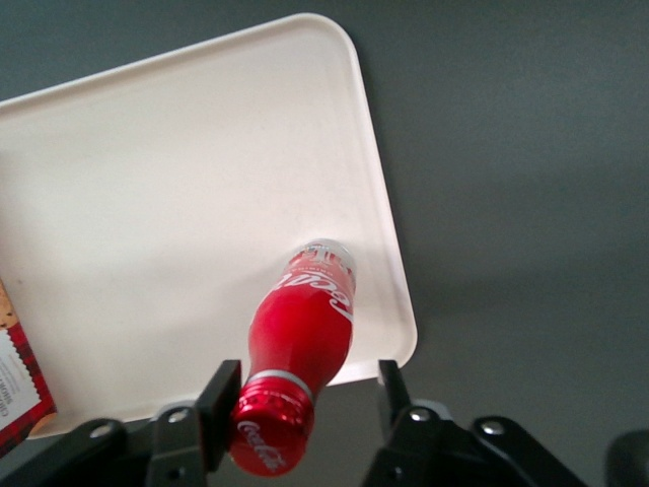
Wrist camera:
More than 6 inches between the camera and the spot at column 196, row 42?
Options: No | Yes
Yes
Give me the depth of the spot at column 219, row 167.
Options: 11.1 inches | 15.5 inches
11.1 inches
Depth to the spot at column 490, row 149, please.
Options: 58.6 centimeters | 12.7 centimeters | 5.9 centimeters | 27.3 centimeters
27.3 centimeters
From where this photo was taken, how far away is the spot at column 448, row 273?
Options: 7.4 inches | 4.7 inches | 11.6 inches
11.6 inches
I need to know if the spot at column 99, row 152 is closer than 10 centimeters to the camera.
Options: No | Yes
No
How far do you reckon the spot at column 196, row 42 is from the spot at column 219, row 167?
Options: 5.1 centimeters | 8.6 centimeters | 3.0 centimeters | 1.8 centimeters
8.6 centimeters
